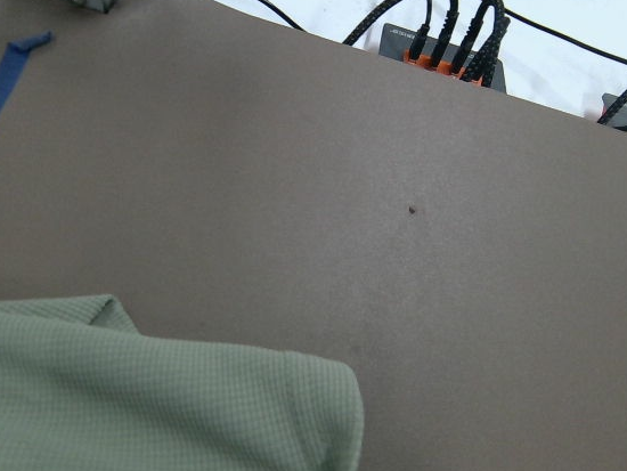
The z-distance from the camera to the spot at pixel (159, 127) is 0.227 meters.
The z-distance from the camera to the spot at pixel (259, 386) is 0.167 meters.
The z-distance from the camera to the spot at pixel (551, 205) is 0.251 meters.
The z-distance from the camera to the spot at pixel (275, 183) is 0.228 meters.
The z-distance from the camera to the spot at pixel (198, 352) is 0.173 meters.
